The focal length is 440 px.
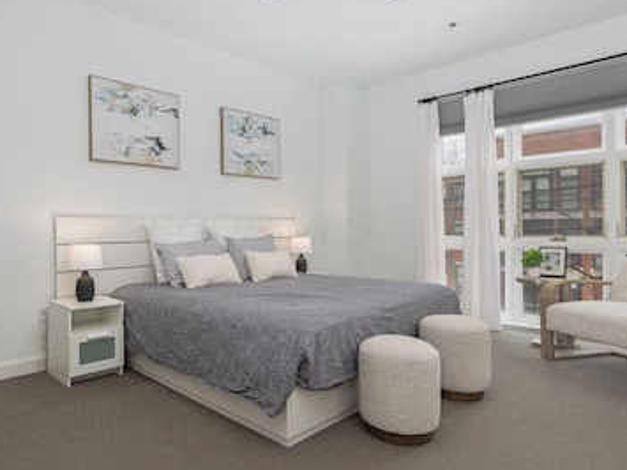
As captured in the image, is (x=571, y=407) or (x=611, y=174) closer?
(x=571, y=407)

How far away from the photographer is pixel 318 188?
582cm

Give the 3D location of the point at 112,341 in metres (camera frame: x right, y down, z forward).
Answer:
(-1.49, 0.78, 3.10)

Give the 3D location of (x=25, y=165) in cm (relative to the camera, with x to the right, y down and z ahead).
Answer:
(-219, -53, 310)

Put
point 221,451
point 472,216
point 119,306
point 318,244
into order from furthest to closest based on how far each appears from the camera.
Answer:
point 318,244, point 472,216, point 119,306, point 221,451

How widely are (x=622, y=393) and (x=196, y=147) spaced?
12.6 ft

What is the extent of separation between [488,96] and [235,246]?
305 cm

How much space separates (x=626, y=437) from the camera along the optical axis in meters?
2.53

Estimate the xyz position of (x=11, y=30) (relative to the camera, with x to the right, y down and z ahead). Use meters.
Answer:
(-2.26, -1.52, 3.01)

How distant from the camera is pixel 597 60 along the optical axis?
14.0ft

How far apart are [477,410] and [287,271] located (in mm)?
2024

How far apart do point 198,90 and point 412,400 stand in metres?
3.46

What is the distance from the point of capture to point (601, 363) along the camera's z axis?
379cm

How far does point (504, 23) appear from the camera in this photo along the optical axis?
4.24m

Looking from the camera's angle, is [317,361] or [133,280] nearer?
[317,361]

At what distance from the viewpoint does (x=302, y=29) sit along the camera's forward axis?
4.11 meters

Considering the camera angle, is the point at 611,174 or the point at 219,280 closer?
the point at 219,280

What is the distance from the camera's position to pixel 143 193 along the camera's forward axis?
3.86 m

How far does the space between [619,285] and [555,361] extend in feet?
2.73

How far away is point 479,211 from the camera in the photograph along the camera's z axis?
16.0ft

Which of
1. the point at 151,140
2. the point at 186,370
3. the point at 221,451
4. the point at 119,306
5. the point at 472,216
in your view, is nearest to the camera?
the point at 221,451

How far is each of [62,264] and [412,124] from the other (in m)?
4.17

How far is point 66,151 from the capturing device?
332 cm
